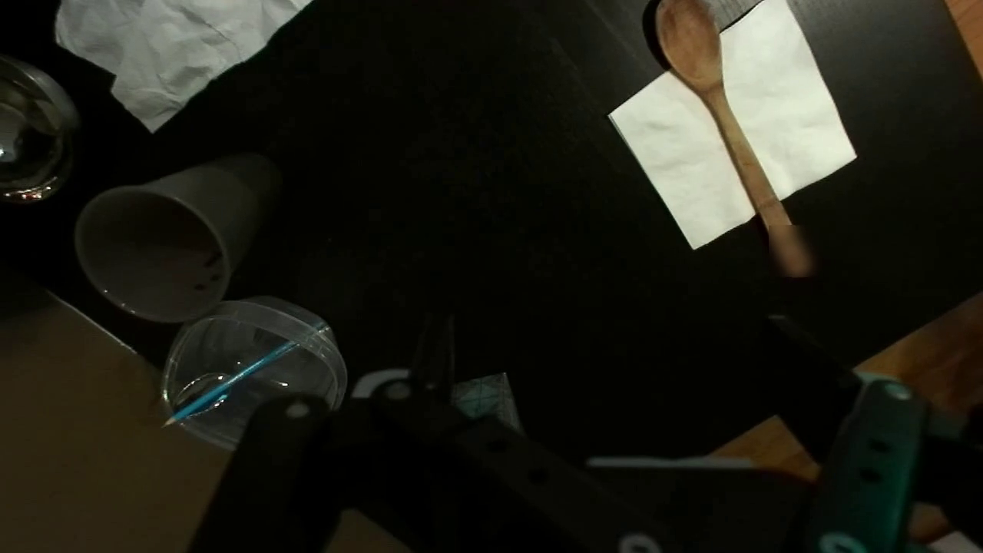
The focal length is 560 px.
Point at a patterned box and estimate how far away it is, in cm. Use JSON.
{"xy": [484, 399], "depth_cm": 63.0}
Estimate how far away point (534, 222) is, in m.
0.553
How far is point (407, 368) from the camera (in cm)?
62.6
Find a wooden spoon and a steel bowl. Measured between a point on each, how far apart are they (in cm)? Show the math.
Wooden spoon: at (741, 149), depth ≈ 52.0 cm
Steel bowl: at (35, 130), depth ≈ 48.3 cm
Offset in the image plane ≈ 62.1 cm
Depth offset = 52.0 - 48.3 = 3.7 cm
Straight-line distance = sqrt(offset in the image plane^2 + depth offset^2) = sqrt(62.1^2 + 3.7^2) = 62.2 cm
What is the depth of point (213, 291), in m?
0.408
